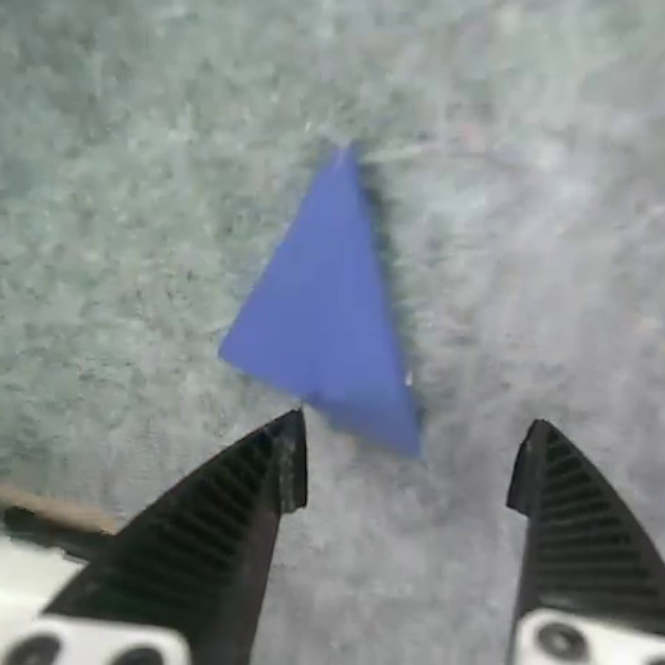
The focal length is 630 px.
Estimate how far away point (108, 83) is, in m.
0.109
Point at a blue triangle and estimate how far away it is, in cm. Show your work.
Pixel: (312, 331)
Edge pixels: (226, 337), (386, 301)
Size in pixels = sqrt((386 - 226)^2 + (337 - 301)^2) = 164 px
True size ≈ 3.5 cm
Depth = focal length * true size / size in pixels = 630 * 3.5 / 164 = 13.4 cm
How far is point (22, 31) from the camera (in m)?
0.106
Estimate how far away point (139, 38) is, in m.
0.105
